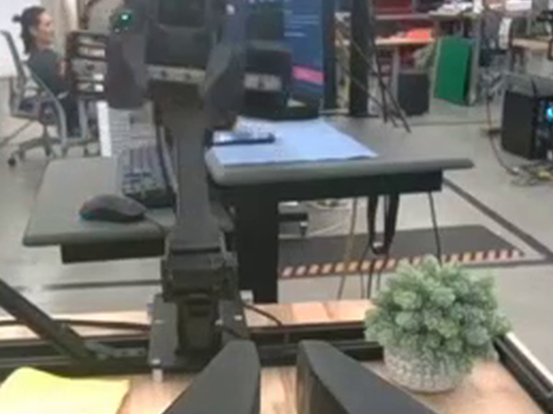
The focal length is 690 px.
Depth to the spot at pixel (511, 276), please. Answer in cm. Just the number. 299.4
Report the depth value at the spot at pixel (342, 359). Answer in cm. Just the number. 9.7
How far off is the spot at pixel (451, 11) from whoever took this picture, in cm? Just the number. 476.1
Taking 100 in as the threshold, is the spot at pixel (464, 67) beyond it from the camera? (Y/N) Y
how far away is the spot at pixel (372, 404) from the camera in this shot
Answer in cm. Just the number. 8.1
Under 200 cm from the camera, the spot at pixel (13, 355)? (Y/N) Y
